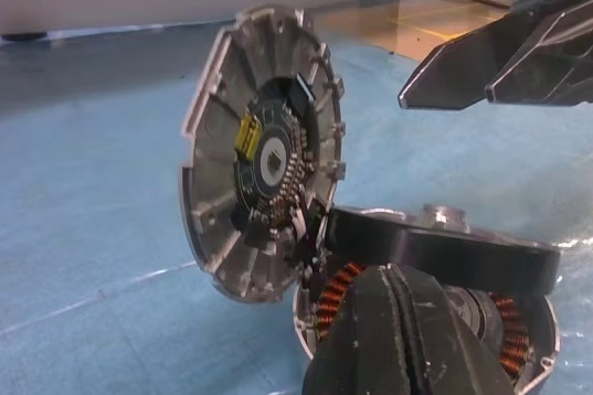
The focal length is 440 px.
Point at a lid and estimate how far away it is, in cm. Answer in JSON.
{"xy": [264, 127], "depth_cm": 13.1}
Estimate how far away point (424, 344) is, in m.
0.068
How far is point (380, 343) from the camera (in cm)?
6.8
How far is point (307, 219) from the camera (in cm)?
16.2
